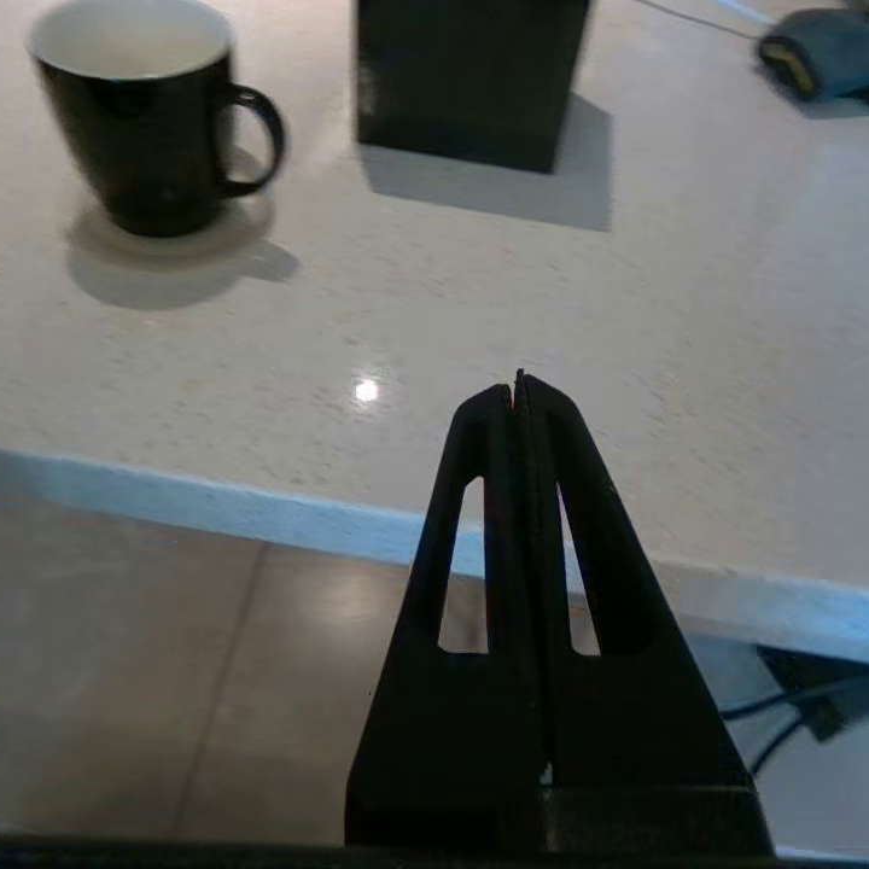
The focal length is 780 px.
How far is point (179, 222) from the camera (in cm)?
39.9
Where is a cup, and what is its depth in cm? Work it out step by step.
Location: (151, 109)
Edge pixels: (70, 151), (234, 58)
Size in the image = √((234 - 70)² + (151 - 58)²) = 189 px
Real size ≈ 9.1 cm
Distance = focal length · real size / size in the image = 780 · 9.1 / 189 = 37.6 cm
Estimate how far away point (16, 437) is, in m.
0.32
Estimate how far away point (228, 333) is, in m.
0.36
